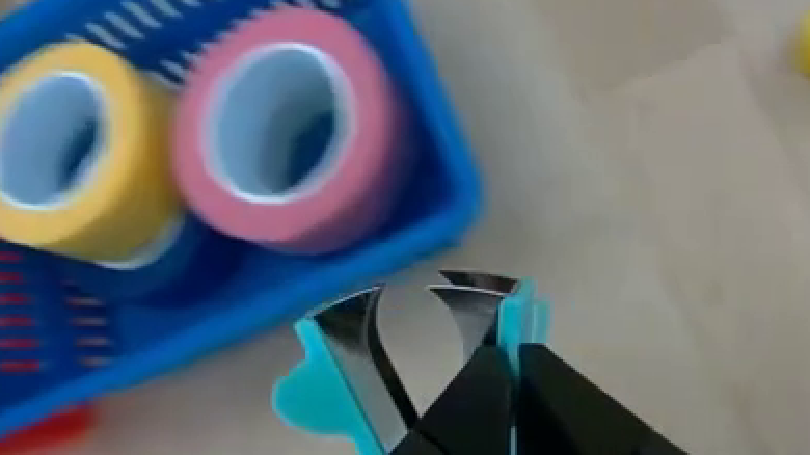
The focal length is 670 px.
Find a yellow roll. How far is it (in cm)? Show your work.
Location: (71, 196)
Opposite edges: (72, 42), (72, 256)
Size in pixels = 256 − 42 = 214 px
True size ≈ 6.2 cm
Depth = focal length × true size / size in pixels = 670 × 6.2 / 214 = 19.4 cm
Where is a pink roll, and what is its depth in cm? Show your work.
Location: (293, 71)
Opposite edges: (260, 244), (330, 16)
Size in pixels = √((330 − 260)² + (244 − 16)²) = 239 px
True size ≈ 6.1 cm
Depth = focal length × true size / size in pixels = 670 × 6.1 / 239 = 17.1 cm
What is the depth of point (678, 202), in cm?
19.0
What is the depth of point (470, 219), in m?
0.148
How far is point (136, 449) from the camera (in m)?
0.225
